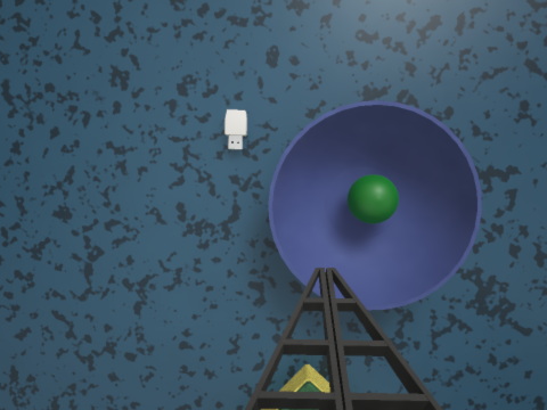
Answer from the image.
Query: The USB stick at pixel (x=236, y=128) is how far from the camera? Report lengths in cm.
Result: 29.6
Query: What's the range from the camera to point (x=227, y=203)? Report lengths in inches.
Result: 12.3
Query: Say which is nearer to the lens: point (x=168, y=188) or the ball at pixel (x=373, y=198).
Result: ball at pixel (x=373, y=198)
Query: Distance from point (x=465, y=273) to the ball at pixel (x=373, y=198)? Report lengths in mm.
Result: 122
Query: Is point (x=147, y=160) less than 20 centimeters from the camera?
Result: No
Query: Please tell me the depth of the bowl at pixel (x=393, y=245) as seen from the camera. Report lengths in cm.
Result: 29.8
